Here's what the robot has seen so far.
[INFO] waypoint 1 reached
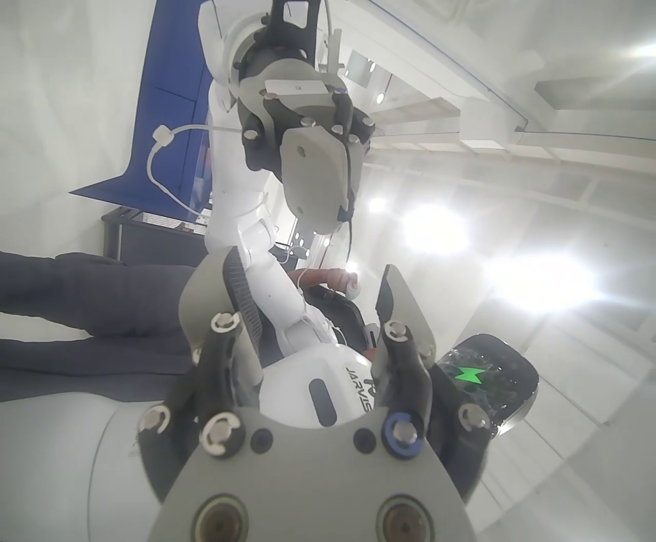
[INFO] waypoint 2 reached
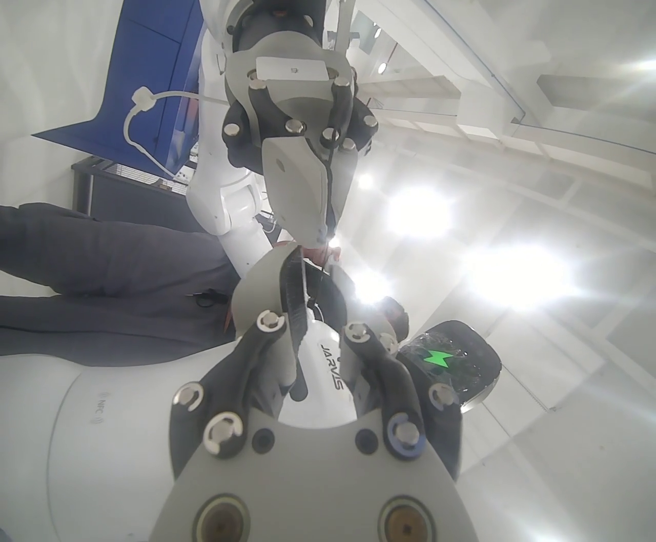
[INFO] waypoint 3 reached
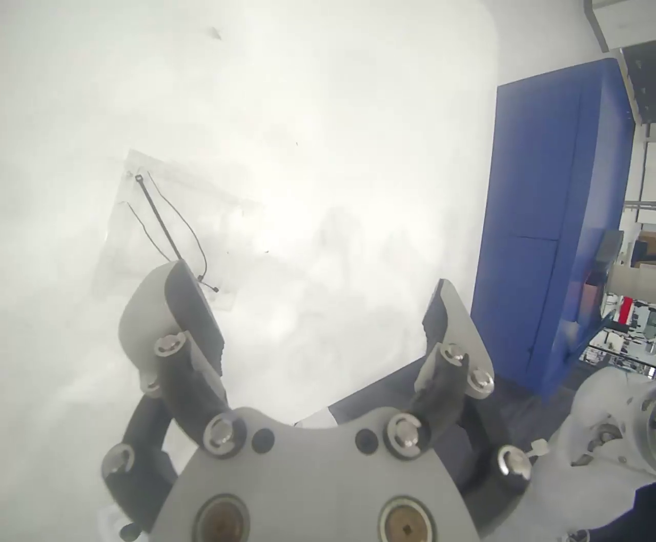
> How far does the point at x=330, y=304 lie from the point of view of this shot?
about 1.0 ft
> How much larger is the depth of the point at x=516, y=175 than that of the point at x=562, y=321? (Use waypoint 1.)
about 2.6 ft
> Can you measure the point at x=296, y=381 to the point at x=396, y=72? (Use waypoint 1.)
about 17.8 ft
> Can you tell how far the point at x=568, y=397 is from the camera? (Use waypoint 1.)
about 11.8 ft
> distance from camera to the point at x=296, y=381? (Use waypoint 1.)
about 1.2 ft
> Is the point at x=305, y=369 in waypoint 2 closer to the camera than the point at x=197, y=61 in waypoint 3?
no
